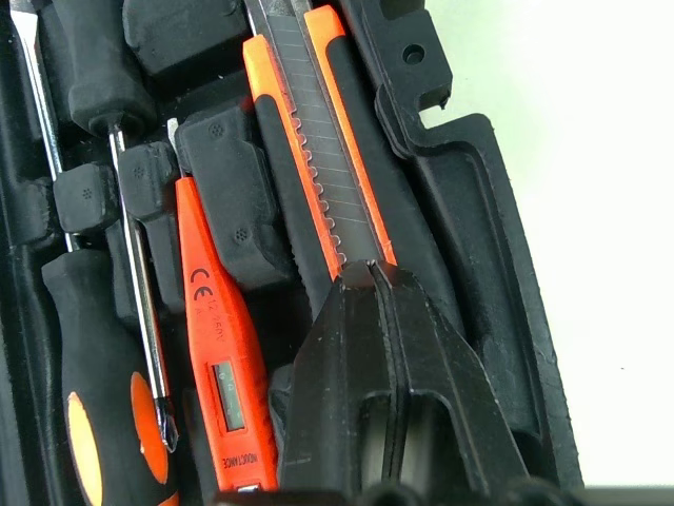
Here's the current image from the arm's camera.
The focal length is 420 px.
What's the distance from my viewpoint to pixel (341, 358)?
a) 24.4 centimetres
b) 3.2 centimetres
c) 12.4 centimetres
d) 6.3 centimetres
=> d)
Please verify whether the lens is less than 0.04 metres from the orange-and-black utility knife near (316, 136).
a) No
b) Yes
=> a)
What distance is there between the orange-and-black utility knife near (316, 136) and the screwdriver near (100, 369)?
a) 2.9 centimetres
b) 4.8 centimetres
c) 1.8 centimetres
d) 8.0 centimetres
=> d)
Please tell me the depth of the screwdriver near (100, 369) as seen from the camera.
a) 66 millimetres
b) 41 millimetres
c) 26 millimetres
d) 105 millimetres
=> d)
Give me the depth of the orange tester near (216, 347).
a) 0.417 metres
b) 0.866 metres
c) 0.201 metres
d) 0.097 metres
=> d)
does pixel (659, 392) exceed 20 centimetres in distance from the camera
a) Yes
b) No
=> b)
